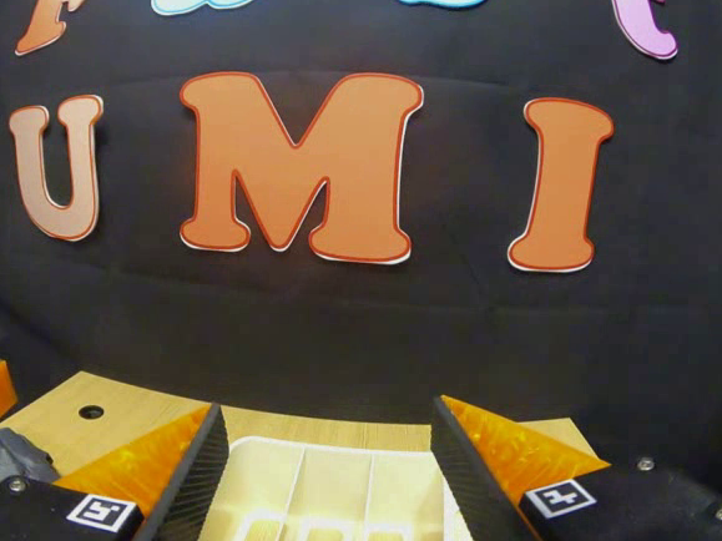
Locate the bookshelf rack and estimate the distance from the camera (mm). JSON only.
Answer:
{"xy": [334, 527], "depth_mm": 453}

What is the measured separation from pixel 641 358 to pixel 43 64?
56.56 inches

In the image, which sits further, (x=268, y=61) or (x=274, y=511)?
(x=268, y=61)

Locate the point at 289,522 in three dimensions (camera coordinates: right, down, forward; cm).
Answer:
(-8.5, 40.8, 45.5)

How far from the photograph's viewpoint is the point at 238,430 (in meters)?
0.695

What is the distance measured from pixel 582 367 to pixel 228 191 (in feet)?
2.442

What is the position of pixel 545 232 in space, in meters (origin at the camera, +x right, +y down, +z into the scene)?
(0.301, -0.064, 0.599)

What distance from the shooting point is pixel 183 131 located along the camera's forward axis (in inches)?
22.06

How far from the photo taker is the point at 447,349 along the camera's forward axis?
2.221ft

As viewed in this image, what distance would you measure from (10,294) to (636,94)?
4.633 feet

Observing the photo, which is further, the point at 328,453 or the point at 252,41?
the point at 252,41

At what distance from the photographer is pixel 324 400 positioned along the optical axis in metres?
0.739

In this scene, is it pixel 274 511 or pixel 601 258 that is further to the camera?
pixel 601 258

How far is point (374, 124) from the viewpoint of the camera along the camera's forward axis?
21.37 inches

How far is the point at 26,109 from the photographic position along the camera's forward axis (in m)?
0.545

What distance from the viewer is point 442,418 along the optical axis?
5.53 inches

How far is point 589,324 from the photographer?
2.145 ft

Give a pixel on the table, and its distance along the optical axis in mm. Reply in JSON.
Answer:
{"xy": [97, 440], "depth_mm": 568}

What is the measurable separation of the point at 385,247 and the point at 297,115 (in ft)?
0.859
